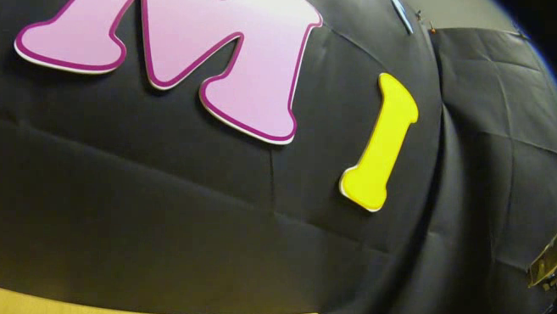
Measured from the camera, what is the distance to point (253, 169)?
13.76 inches

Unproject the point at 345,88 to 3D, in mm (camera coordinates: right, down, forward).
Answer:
(125, -137, 460)

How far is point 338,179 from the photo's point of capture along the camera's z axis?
0.453 metres

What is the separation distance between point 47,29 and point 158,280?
380 millimetres

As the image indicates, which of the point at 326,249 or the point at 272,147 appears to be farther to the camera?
the point at 326,249

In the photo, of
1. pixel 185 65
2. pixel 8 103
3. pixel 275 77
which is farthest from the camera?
pixel 275 77

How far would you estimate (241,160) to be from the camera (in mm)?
338

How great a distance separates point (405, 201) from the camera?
2.029ft

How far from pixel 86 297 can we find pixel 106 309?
0.044 metres

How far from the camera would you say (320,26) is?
1.406 feet

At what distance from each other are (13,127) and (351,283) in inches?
26.43

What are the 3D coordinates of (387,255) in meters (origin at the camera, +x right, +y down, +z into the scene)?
(0.294, 0.250, 0.609)

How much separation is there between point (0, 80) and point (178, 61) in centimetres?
19.6

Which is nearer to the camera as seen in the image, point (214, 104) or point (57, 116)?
point (57, 116)

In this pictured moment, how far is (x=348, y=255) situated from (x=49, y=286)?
52.2 cm

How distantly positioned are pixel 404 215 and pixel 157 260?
58.6cm

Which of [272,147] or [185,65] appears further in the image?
[272,147]

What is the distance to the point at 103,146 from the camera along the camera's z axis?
0.237 meters

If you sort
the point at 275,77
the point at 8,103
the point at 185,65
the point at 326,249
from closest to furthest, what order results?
1. the point at 8,103
2. the point at 185,65
3. the point at 275,77
4. the point at 326,249

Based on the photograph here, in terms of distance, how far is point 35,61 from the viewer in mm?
177

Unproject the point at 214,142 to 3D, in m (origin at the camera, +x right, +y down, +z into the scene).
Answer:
(-0.073, -0.020, 0.314)

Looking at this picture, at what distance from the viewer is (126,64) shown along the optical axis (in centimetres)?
24.2

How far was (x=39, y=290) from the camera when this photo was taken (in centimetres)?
20.0
